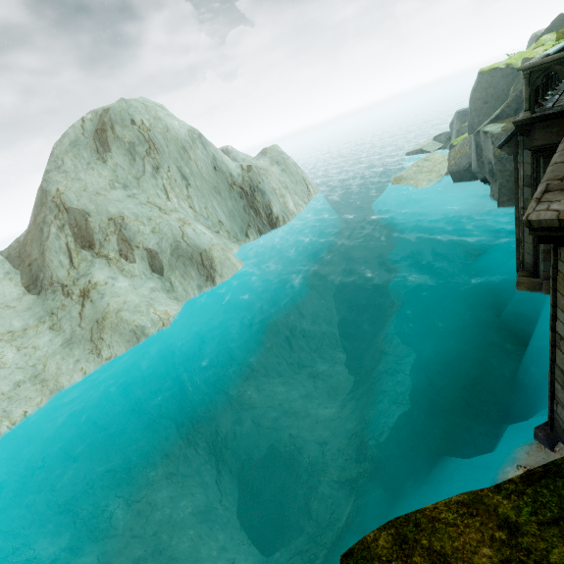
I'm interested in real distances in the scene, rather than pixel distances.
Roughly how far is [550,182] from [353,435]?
39.9ft

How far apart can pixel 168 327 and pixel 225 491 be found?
8774 millimetres

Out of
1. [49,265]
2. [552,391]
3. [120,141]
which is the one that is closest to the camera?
[552,391]

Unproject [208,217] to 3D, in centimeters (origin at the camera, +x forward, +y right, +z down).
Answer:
(2539, -599, -531)

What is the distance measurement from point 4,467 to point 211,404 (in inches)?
340

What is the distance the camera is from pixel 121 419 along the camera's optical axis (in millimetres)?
15507

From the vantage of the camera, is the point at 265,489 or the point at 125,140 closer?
the point at 265,489

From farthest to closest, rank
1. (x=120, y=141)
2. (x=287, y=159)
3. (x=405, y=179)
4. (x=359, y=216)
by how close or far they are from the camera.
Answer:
(x=359, y=216)
(x=287, y=159)
(x=405, y=179)
(x=120, y=141)

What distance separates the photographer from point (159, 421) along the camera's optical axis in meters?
16.1

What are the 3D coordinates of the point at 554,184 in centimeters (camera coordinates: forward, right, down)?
(477, 415, -148)

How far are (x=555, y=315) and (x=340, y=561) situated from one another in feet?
17.1

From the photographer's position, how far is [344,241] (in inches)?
1331

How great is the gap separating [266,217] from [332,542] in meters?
22.6

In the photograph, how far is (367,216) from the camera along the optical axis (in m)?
62.1

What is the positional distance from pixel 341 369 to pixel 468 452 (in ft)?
39.0

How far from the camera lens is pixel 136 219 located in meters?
20.8

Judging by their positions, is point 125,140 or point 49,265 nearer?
point 49,265

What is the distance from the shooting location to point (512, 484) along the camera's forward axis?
2.33 metres

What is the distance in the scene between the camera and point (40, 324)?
17.6 m

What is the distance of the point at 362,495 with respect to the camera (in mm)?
11028

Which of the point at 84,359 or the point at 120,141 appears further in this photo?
the point at 120,141

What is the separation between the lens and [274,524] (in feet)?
49.3

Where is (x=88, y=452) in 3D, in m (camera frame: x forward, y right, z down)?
(14.63, -8.91, 7.85)
